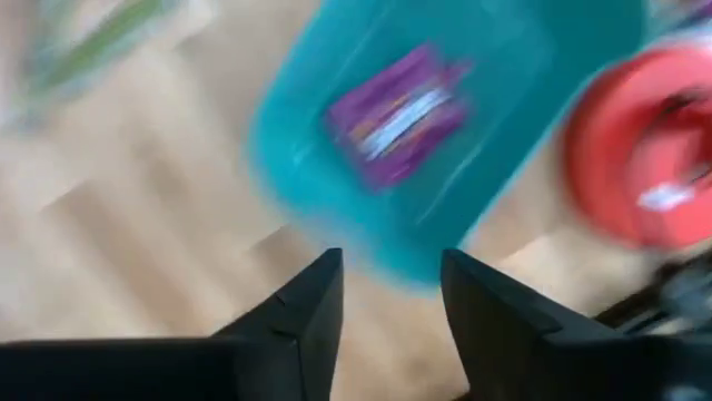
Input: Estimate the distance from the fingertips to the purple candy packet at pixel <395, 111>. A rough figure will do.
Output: That's about 0.17m.
